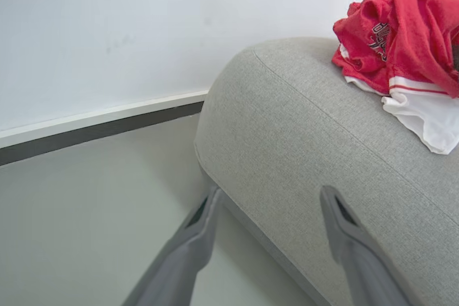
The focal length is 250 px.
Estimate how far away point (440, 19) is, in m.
0.286
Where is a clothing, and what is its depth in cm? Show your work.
Pixel: (394, 33)
Edge pixels: (338, 46), (458, 73)
Span in the image = √((458 - 338)² + (73 - 46)²) = 123 px
Real span ≈ 15.9 cm
Depth = focal length × real span / span in the image = 250 × 15.9 / 123 = 32.3 cm
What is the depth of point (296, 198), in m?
0.341
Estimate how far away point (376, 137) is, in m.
0.300
